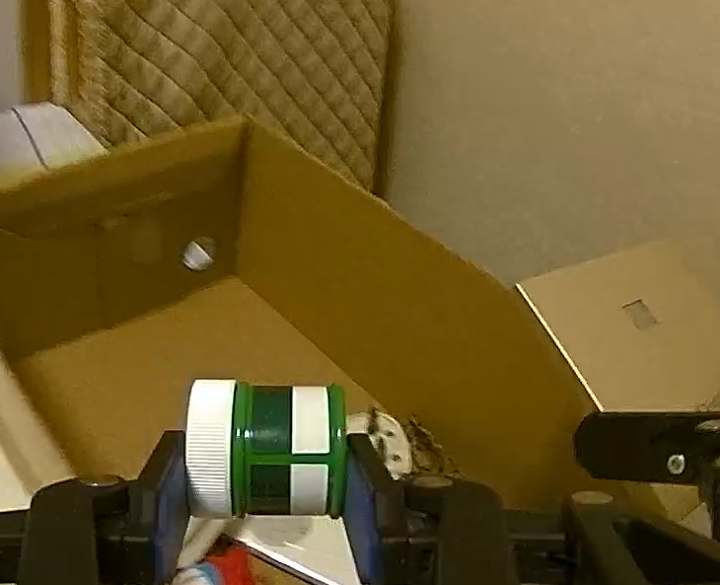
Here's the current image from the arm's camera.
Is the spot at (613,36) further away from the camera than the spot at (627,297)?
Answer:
yes
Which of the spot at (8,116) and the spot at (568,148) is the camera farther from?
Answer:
spot at (568,148)
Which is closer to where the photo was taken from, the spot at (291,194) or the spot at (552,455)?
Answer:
spot at (552,455)
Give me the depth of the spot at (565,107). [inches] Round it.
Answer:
32
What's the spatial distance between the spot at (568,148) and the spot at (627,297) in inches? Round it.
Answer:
25
